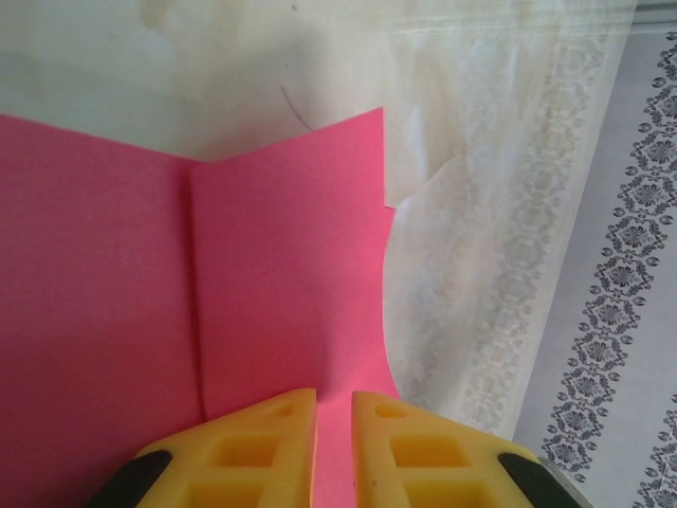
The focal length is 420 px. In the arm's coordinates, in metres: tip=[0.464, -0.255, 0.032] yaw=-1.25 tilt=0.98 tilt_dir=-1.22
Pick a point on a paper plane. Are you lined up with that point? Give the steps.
Paper plane: at (286, 286)
Spot straight below the gripper: (307, 395)
Error right in the picture: about -0.004 m
Error up in the picture: about 0.030 m
Picture right, in the arm's axes = (cos(yaw), sin(yaw)) = (cos(-1.25), sin(-1.25)) = (0.315, -0.949)
Picture up, in the arm's axes = (-sin(yaw), cos(yaw)) = (0.949, 0.315)
Move = error right * picture right + error up * picture up = -0.004 * (0.315, -0.949) + 0.030 * (0.949, 0.315) = (0.027, 0.013) m
Goal = tip + move = (0.464, -0.255) + (0.027, 0.013) = (0.491, -0.242) m
Distance to move = sqrt(0.027^2 + 0.013^2) = 0.030 m
Lined up (within 0.02 m)? 0.030 >= 0.02, so no
